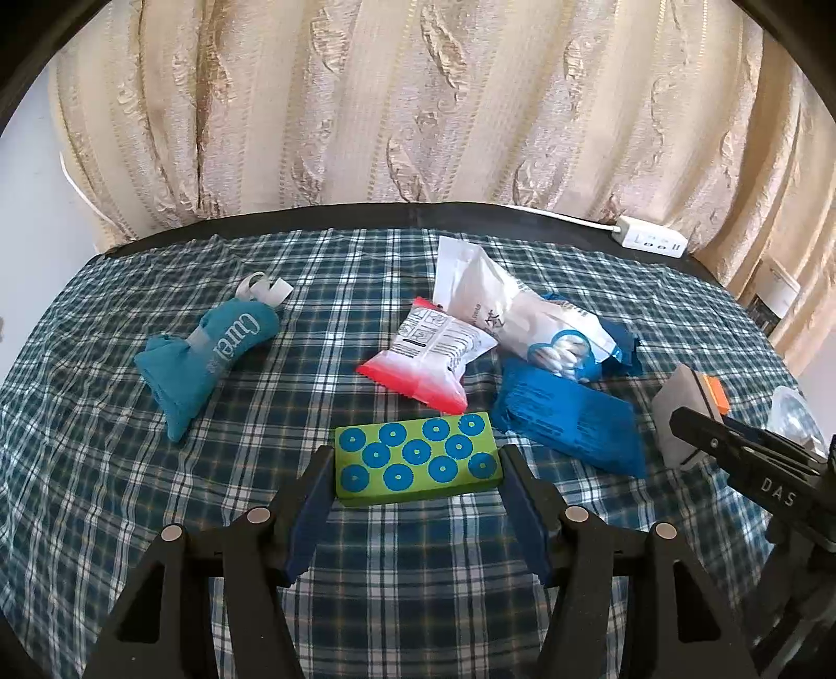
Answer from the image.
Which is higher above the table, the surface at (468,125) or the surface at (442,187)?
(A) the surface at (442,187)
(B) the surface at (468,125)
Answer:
B
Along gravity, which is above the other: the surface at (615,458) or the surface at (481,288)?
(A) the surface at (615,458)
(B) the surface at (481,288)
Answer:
B
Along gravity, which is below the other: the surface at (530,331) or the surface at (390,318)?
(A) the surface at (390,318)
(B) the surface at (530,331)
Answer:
A
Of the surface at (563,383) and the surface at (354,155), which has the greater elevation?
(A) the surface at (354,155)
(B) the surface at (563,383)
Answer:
A
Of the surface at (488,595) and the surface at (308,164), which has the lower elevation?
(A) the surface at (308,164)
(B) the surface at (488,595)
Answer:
B
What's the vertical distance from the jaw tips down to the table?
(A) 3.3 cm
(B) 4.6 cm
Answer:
A
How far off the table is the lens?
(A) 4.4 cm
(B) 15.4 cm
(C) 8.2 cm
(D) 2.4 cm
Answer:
B
